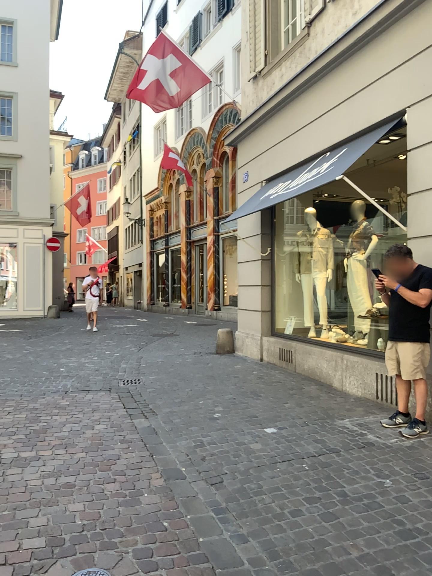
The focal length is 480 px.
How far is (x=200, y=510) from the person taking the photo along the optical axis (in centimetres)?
277

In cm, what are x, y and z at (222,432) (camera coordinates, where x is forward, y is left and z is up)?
(412, -5, -124)

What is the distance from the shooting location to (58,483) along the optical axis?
10.1 ft

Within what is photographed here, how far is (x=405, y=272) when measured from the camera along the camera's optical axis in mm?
3965

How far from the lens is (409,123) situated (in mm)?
4402

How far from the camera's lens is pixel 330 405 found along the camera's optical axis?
4.82 meters

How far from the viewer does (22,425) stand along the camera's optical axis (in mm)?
4301

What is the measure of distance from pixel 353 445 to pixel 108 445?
6.21 ft

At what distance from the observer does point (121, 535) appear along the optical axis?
2473 millimetres

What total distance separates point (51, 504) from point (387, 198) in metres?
3.73

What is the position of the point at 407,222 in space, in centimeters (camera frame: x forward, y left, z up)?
(443, -174, 58)

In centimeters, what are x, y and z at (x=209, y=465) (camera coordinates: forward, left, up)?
(342, 5, -127)

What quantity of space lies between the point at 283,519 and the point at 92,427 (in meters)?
2.17

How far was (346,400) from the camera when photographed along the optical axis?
16.4ft

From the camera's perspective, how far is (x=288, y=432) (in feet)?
13.3

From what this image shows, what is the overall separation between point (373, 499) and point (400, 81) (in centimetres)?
370

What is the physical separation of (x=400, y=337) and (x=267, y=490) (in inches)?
67.1
